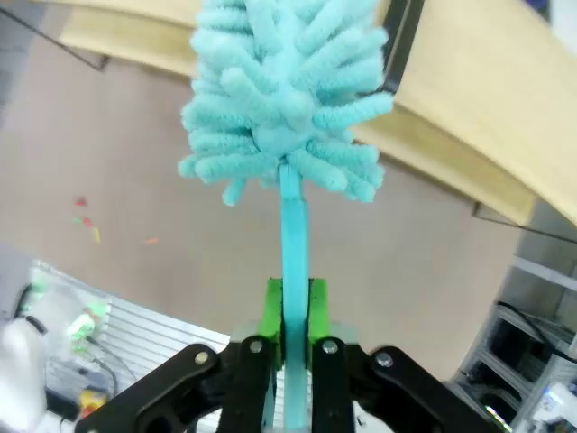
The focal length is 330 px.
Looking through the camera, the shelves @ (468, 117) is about 235 millimetres away.
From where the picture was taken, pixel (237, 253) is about 582 millimetres away.
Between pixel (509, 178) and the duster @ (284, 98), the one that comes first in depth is the duster @ (284, 98).
